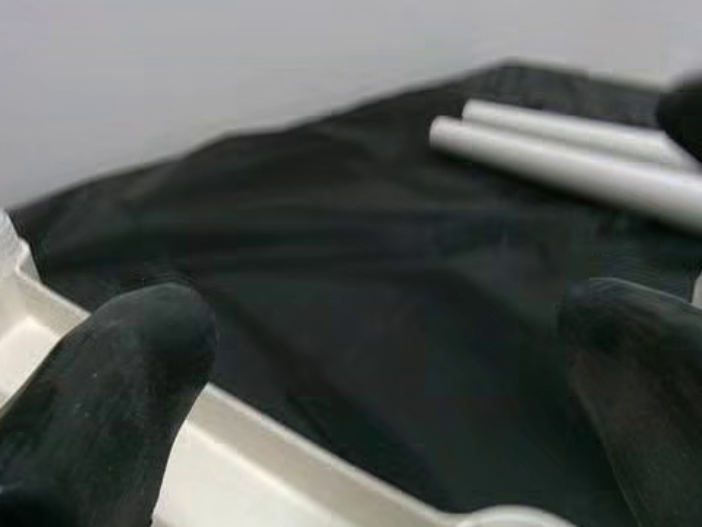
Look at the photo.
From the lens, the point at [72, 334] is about 75 mm away.
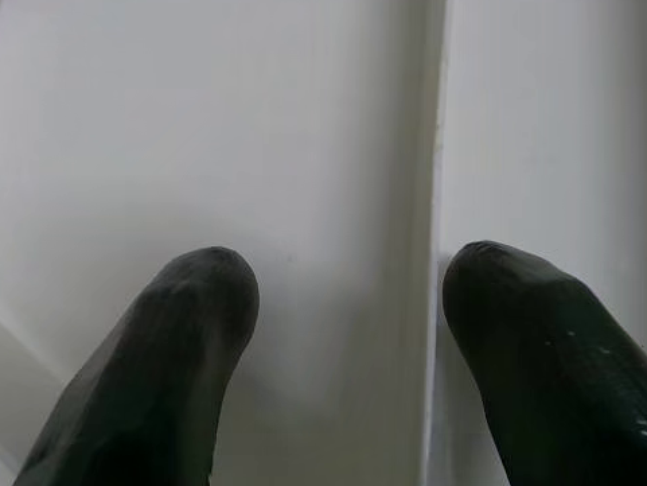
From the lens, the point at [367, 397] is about 102 mm away.
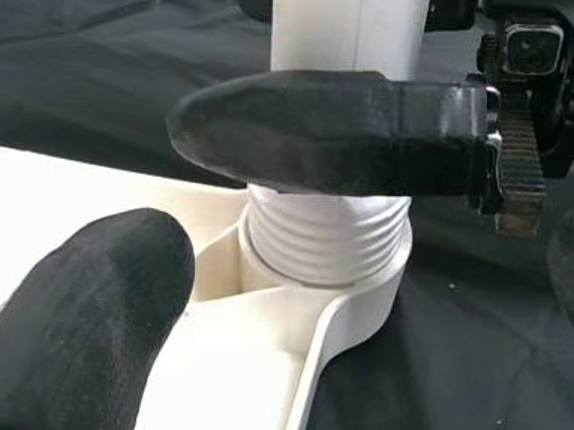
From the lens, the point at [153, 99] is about 298 mm away.
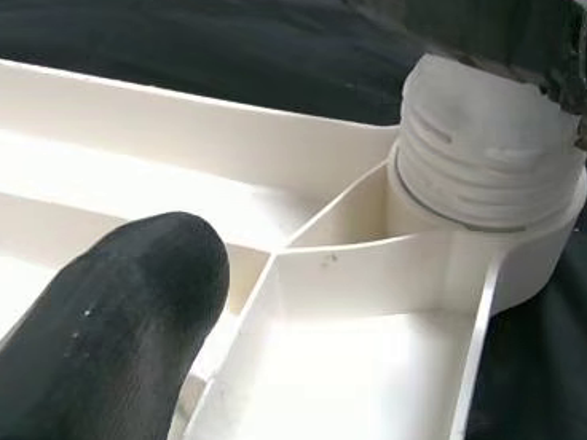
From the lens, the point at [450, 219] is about 157 mm away.
